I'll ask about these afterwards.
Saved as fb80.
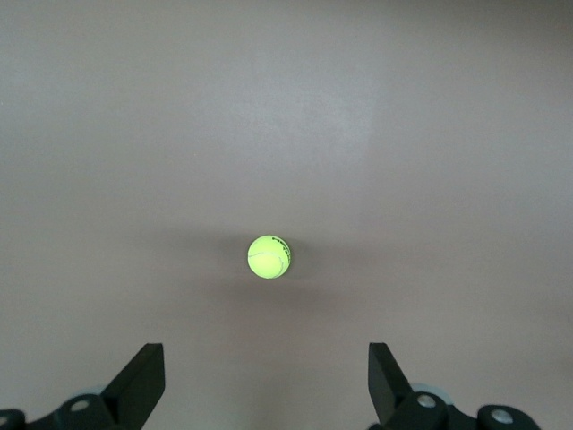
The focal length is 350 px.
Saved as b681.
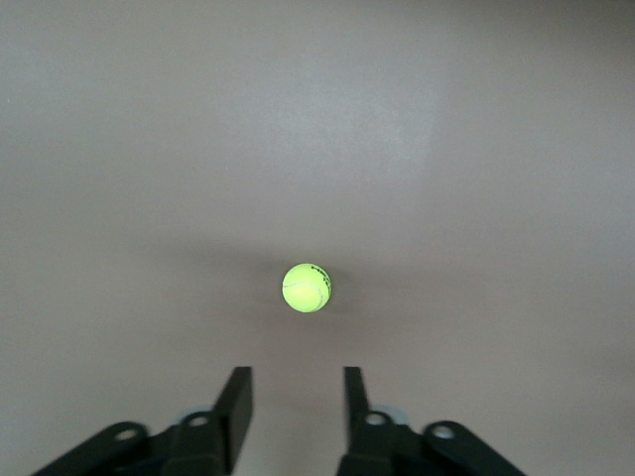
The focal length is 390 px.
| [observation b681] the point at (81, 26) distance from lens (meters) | 0.492 |
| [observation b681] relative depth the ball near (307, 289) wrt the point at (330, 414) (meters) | -0.110 |
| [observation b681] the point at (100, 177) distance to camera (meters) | 0.528 |
